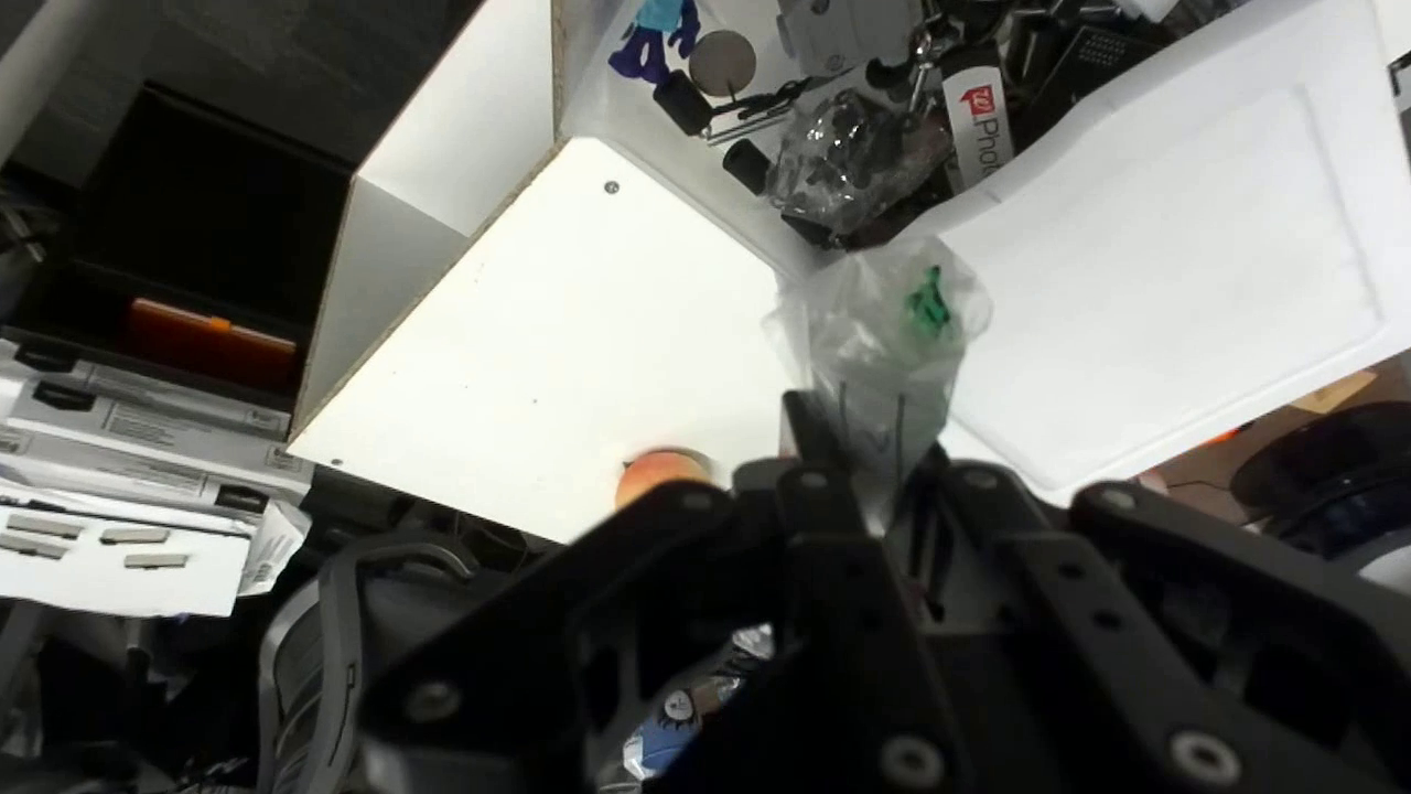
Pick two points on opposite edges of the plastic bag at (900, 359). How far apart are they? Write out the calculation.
Actual size ≈ 3.7 cm
Opposite edges: (824, 404), (991, 306)
Size in pixels = √((991 - 824)² + (404 - 306)²) = 194 px
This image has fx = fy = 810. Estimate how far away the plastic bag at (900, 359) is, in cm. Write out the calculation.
Depth = focal length · actual size / size in pixels = 810 · 3.7 / 194 = 15.4 cm
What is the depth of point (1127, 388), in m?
0.322
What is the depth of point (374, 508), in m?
1.857
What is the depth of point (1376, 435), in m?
0.806
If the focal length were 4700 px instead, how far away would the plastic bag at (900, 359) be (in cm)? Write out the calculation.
Depth = focal length · actual size / size in pixels = 4700 · 3.7 / 194 = 89.6 cm
